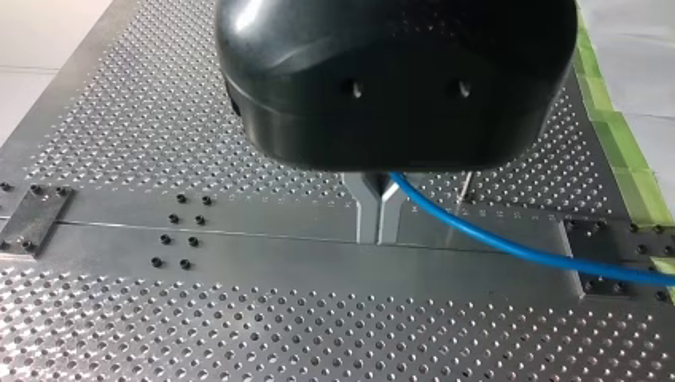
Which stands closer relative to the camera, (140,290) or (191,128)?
(140,290)

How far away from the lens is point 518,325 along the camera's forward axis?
1.568 feet

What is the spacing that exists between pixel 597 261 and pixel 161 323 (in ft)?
1.497

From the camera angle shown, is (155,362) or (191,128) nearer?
(155,362)

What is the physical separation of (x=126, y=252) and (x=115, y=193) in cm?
9.3

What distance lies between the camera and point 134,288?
0.495 metres

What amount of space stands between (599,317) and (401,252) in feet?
0.677

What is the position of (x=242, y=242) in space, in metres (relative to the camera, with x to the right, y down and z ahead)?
(-0.111, 0.041, 0.535)

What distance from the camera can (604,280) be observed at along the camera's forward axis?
1.672 ft

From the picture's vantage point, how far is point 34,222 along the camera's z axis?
1.775ft

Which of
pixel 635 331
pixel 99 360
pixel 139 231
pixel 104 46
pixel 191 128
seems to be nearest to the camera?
pixel 99 360

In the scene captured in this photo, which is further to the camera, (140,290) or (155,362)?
(140,290)

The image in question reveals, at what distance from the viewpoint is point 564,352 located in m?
0.461

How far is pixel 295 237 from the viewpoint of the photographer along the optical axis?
0.542 metres

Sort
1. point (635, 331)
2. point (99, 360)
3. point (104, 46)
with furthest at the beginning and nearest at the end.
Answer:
1. point (104, 46)
2. point (635, 331)
3. point (99, 360)

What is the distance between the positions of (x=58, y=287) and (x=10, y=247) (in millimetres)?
80

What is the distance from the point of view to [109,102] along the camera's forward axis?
689mm

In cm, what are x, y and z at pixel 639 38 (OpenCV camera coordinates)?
(51.9, -29.3, 84.8)

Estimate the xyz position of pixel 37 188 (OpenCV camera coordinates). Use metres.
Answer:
(-0.360, -0.021, 0.572)

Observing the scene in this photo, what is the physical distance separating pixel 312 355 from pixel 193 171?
0.287 meters

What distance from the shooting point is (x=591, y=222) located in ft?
1.841

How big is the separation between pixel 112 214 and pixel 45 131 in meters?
0.193

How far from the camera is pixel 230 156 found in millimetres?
625
